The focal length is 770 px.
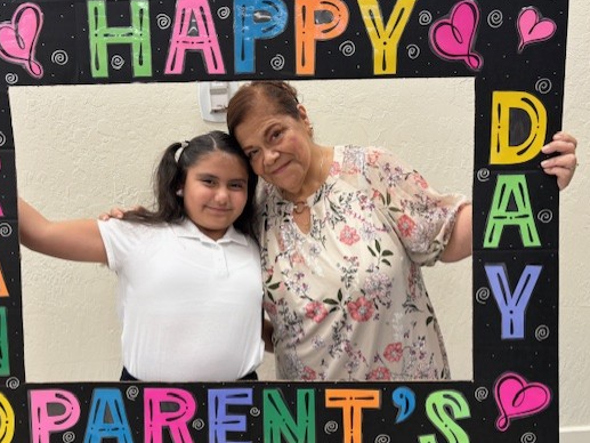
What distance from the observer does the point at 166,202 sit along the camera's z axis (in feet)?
3.69

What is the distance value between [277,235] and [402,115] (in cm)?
25

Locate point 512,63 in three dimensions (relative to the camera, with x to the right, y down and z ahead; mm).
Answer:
(295, -214, 1053)

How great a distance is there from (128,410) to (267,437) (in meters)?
0.21

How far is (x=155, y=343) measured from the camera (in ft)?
3.66

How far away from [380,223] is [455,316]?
18cm

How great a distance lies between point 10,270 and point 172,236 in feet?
0.80

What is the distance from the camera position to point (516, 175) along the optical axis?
1078 millimetres

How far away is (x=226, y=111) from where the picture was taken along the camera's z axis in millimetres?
1110

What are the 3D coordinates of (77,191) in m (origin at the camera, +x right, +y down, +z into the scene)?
(-0.33, -0.05, 1.17)

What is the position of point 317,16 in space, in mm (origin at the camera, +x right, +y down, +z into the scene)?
(31, -278, 1049)

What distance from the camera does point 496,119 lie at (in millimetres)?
1071

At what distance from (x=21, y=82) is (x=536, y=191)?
733mm

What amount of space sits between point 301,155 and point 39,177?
40cm

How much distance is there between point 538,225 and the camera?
3.56 feet

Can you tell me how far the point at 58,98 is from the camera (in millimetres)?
1119

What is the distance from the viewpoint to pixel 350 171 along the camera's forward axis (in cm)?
111

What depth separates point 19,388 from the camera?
1.14 m
